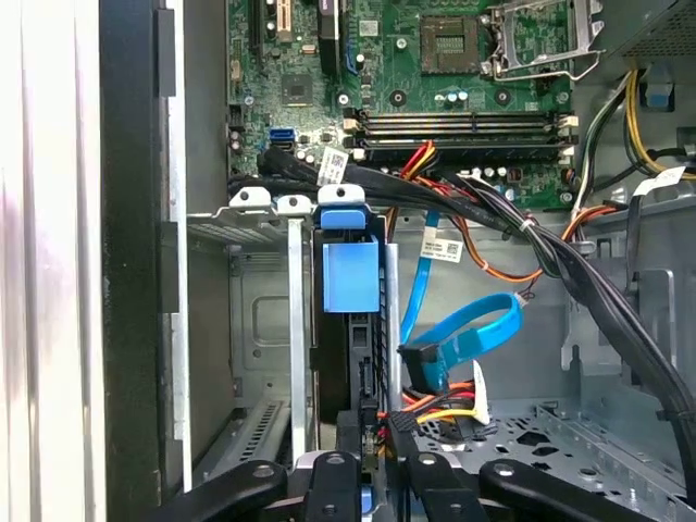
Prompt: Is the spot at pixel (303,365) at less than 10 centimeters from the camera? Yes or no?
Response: No

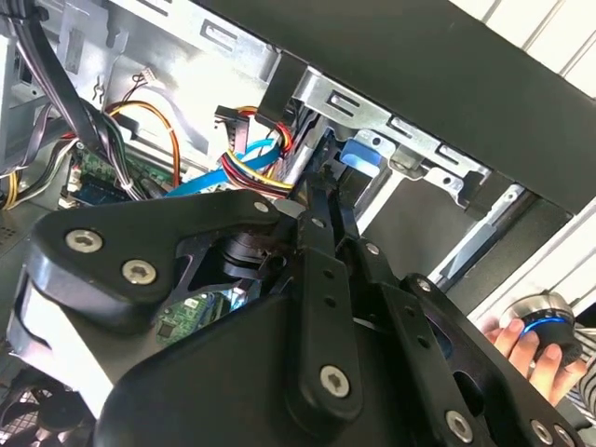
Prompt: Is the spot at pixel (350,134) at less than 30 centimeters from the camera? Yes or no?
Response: Yes

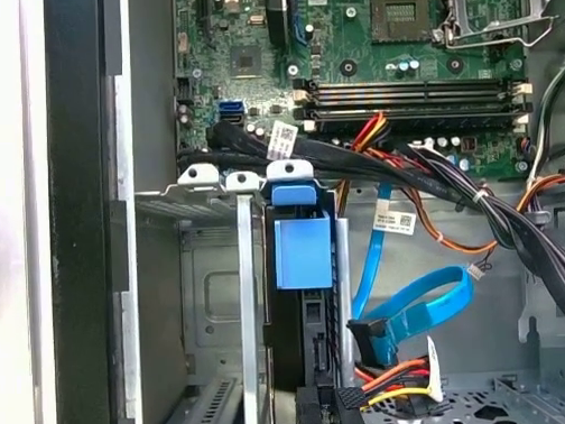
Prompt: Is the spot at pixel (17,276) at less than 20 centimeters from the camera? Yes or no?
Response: No

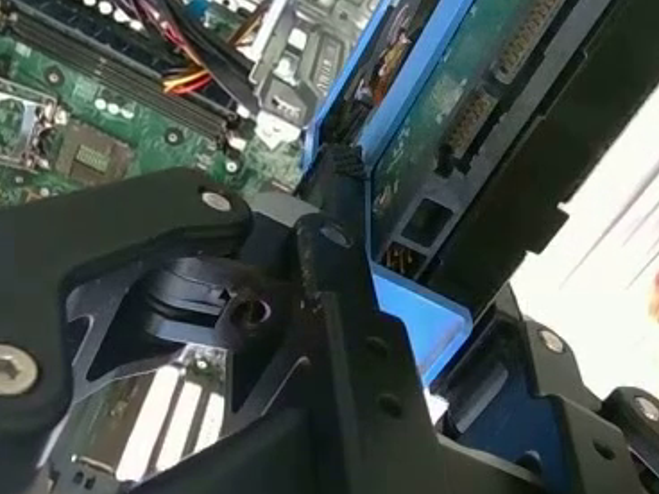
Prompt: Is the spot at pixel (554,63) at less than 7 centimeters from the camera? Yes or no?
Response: No

